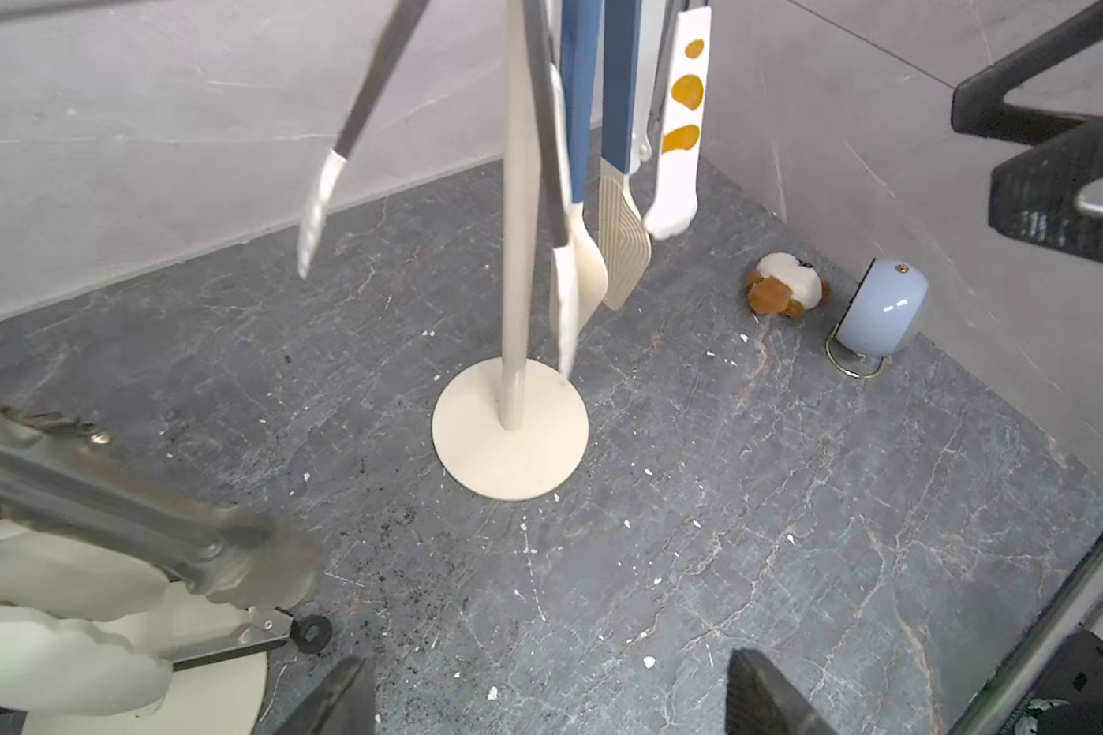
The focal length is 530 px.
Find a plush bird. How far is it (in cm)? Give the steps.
Pixel: (784, 285)
Opposite edges: (753, 272), (813, 307)
Span in the image = √((813 − 753)² + (307 − 272)²) = 69 px
Real span ≈ 7.3 cm
Depth = focal length × real span ÷ span in the image = 530 × 7.3 ÷ 69 = 56.1 cm
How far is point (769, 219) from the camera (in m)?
0.682
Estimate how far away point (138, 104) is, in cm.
48.2
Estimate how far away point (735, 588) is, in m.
0.414
